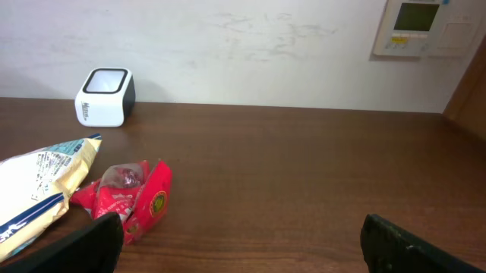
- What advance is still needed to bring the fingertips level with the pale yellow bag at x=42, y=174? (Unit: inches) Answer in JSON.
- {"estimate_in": 6.4}
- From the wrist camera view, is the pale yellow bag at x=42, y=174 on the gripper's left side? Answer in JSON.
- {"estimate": true}
